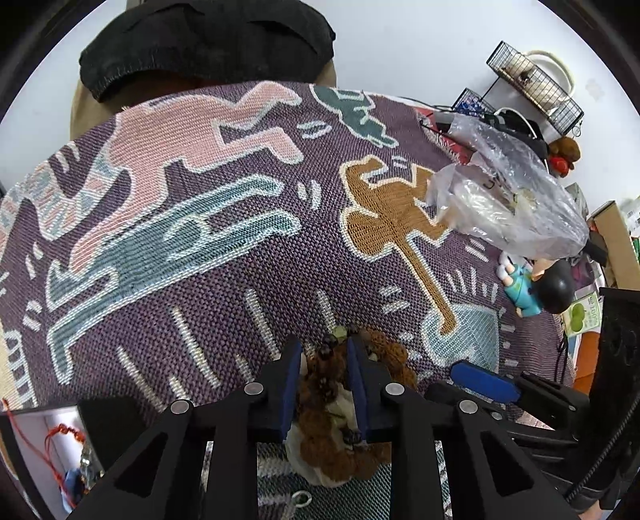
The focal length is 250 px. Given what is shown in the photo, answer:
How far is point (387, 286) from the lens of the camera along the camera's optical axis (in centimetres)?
18.5

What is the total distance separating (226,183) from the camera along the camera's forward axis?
18.0cm

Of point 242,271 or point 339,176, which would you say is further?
point 339,176

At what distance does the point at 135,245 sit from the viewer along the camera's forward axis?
5.41 inches

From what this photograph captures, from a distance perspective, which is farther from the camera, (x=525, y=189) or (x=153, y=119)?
(x=525, y=189)

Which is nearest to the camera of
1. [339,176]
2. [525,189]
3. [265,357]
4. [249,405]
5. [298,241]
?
[249,405]

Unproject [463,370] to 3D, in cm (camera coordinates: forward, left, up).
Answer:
(15.6, -10.7, -7.0)

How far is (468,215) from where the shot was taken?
0.205 meters

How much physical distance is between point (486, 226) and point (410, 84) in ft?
2.564

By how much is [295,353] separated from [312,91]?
29.1cm

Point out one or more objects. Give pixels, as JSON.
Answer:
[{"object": "black cushion", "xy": [208, 36]}, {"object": "wire rack", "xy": [536, 80]}, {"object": "brown bead bracelet", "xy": [326, 379]}, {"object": "small black jewelry box", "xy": [43, 456]}]

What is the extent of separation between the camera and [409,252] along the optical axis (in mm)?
205

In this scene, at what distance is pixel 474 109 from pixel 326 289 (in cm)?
64.7

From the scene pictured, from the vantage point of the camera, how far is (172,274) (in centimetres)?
14.0

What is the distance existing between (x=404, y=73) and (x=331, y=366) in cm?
96.4

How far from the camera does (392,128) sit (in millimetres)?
292

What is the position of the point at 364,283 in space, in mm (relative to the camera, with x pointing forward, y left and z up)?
(180, -31, -4)

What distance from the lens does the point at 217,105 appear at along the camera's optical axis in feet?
0.599
